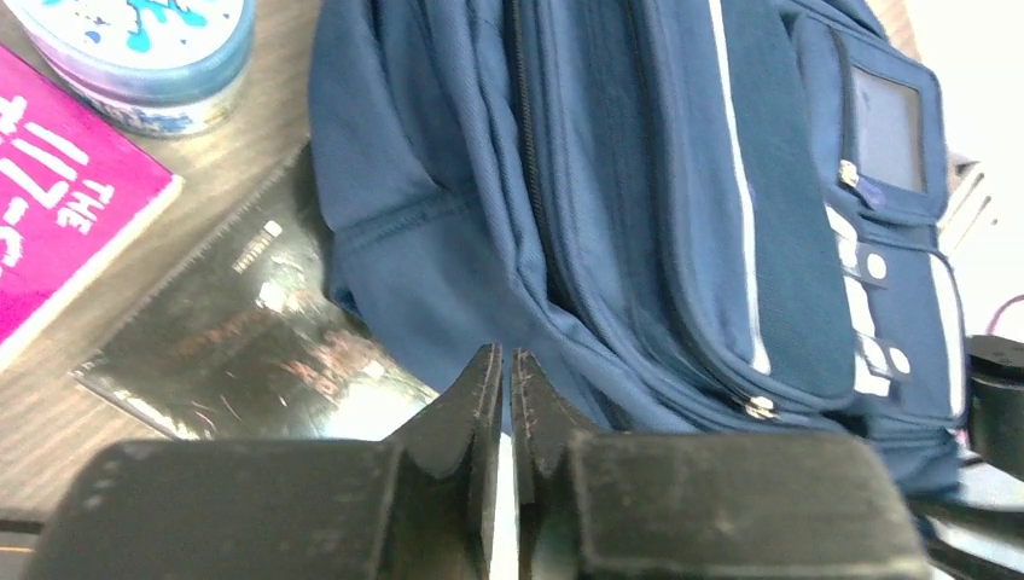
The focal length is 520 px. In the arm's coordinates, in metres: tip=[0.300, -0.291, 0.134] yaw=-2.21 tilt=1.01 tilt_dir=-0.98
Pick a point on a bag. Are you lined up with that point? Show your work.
Bag: pixel (630, 180)
Where the gripper would land if lowered vertically: (430, 346)
Gap right in the picture ~ 0.064 m
Gap up in the picture ~ 0.063 m
Picture right, in the arm's axes = (cos(yaw), sin(yaw)) = (cos(-2.21), sin(-2.21)) = (-0.597, -0.803)
Picture up, in the arm's axes = (-sin(yaw), cos(yaw)) = (0.803, -0.597)
Move = gap right * picture right + gap up * picture up = 0.064 * (-0.597, -0.803) + 0.063 * (0.803, -0.597) = (0.012, -0.089) m
New position = tip + move = (0.300, -0.291) + (0.012, -0.089) = (0.312, -0.380) m
Distance to move = sqrt(0.012**2 + (-0.089)**2) = 0.090 m
Lined up (within 0.02 m)? 0.090 >= 0.02, so no
